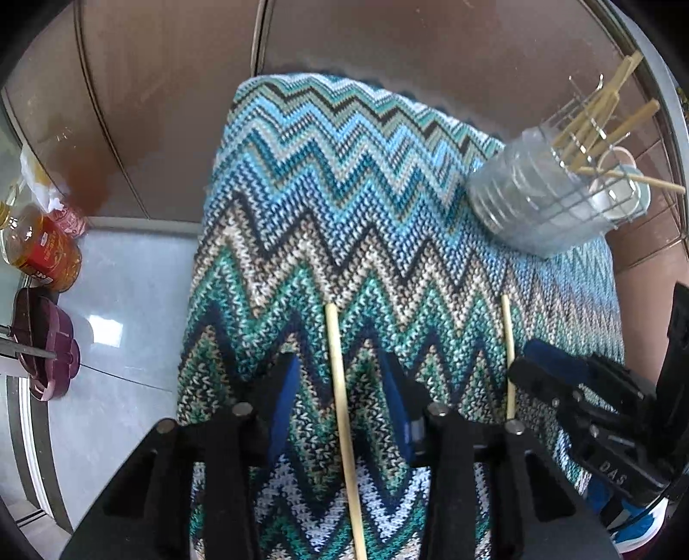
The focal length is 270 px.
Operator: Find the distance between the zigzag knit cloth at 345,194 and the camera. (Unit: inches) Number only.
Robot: 6.3
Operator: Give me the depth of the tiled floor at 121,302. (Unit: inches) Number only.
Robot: 19.8
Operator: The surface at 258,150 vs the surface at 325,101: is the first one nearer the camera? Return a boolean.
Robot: true
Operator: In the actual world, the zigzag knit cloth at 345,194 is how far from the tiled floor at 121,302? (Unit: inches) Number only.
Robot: 26.2
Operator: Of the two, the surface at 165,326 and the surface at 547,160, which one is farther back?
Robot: surface at 165,326
